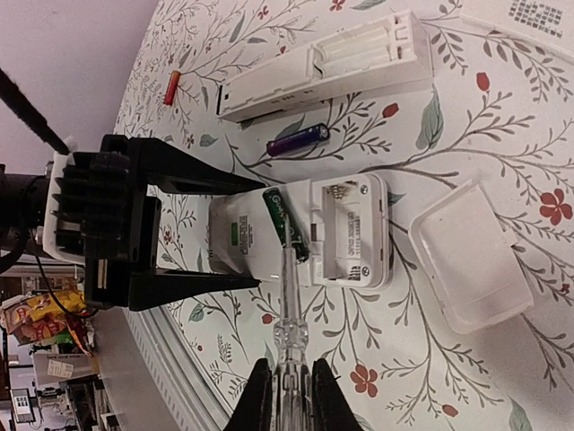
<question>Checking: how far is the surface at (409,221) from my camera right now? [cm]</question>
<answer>13.3 cm.</answer>
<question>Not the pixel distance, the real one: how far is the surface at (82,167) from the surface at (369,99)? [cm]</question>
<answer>13.6 cm.</answer>
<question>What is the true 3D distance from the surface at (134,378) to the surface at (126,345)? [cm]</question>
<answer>5.6 cm.</answer>
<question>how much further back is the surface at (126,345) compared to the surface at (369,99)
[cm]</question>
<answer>26.5 cm.</answer>
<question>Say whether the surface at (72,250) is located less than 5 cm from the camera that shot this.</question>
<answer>No.</answer>
